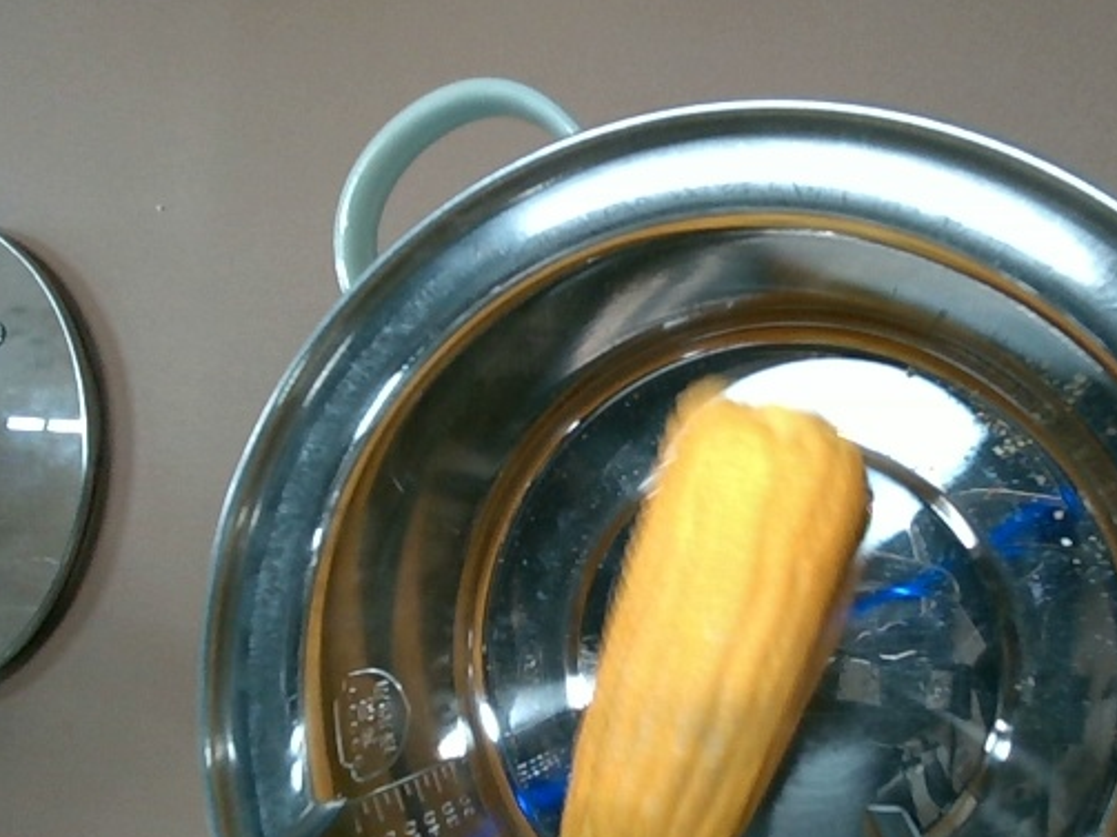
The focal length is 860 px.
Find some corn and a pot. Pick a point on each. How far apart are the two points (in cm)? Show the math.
Corn: at (720, 640), depth ≈ 19.4 cm
Pot: at (1100, 673), depth ≈ 21.3 cm
Difference across the image ≈ 9.7 cm
Depth difference = 21.3 − 19.4 = 1.9 cm
Straight-line distance = √(difference across the image² + depth difference²) = √(9.7² + 1.9²) = 9.9 cm
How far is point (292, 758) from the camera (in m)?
0.202
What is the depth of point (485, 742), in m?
0.245
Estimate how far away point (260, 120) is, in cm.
37.7
